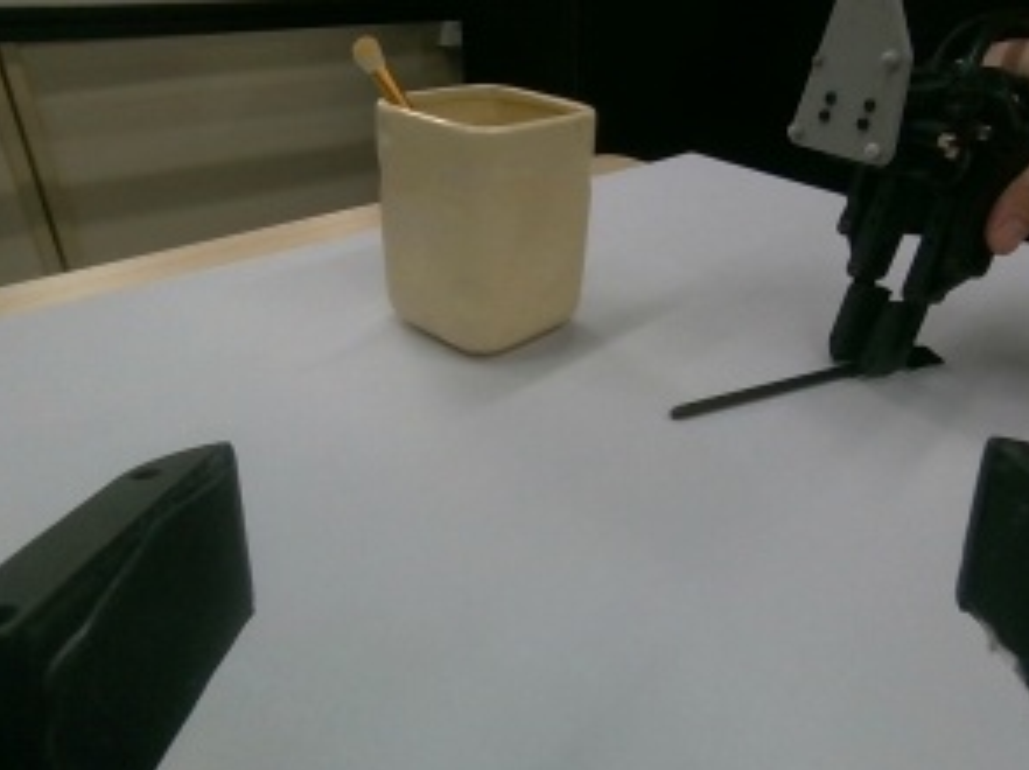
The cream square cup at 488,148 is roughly 10 centimeters across.
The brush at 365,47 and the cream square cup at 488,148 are 8 centimeters apart.
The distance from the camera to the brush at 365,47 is 34 centimeters.
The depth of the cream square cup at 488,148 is 31 centimeters.
